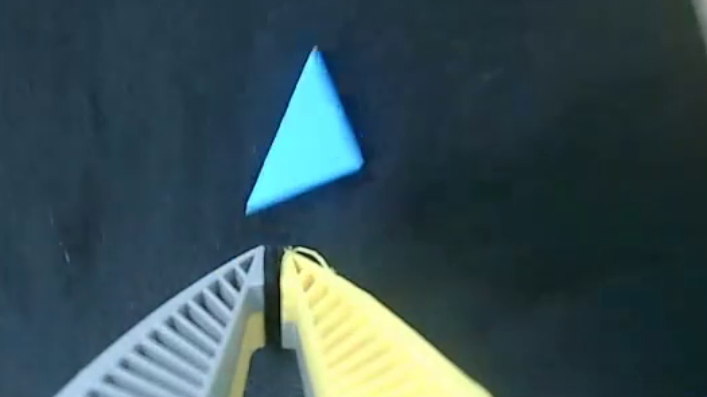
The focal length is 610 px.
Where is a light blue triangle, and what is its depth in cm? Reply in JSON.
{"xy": [307, 139], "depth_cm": 16.0}
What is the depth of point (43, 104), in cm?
18.2
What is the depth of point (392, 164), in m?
0.167
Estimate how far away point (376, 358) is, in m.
0.097
